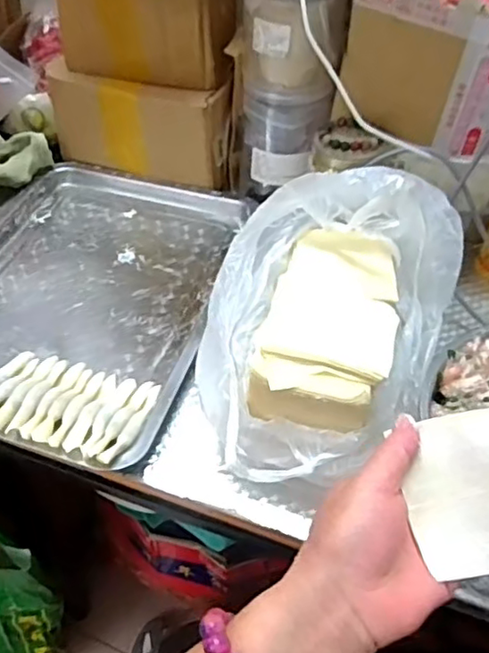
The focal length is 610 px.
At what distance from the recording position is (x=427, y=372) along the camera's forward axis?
0.483m

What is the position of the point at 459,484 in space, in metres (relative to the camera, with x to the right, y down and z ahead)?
(0.116, 0.087, 0.344)

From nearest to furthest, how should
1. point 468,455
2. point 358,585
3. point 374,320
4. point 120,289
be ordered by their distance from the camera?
point 358,585 < point 468,455 < point 374,320 < point 120,289

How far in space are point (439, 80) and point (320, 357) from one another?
297 mm

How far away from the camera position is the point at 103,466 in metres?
0.473

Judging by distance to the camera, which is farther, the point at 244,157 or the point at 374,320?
the point at 244,157

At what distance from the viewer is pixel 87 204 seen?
74.4 centimetres

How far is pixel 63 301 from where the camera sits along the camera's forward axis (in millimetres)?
634

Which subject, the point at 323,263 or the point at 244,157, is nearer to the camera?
the point at 323,263

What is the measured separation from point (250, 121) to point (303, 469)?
418mm

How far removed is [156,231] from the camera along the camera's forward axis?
2.333 ft

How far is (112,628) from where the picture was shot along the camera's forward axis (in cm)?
110.1

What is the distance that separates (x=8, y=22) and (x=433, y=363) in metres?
0.686

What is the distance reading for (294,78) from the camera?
2.101 feet

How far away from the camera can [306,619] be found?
30.1 centimetres

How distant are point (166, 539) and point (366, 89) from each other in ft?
1.836

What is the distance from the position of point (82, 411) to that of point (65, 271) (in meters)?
0.212

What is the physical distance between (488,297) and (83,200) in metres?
0.474

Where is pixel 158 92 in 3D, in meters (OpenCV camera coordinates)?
(-0.099, -0.262, 0.701)

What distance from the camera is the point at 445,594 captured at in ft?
1.069

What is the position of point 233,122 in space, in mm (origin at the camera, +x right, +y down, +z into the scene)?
(-15, -229, 711)

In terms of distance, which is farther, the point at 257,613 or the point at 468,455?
the point at 468,455

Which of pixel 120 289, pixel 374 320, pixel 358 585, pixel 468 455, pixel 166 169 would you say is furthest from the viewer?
pixel 166 169
